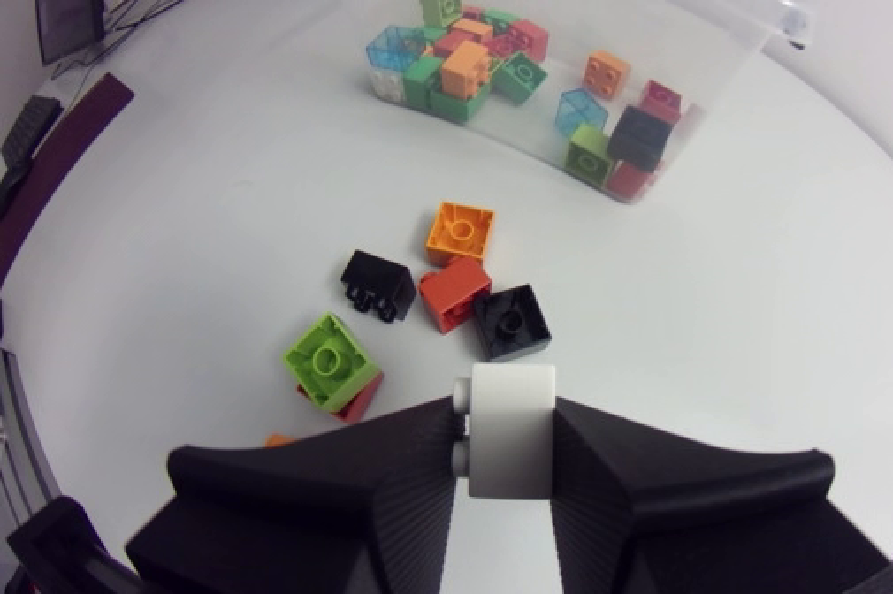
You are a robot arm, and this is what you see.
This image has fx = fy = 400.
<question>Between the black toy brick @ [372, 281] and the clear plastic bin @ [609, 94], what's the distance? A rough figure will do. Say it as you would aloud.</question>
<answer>Sixteen centimetres</answer>
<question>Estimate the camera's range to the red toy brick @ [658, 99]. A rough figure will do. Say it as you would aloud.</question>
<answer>Seventeen centimetres</answer>
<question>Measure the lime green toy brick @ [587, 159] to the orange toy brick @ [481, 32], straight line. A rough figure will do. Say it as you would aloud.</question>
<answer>Ten centimetres</answer>
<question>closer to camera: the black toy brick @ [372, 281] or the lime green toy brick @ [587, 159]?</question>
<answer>The black toy brick</answer>
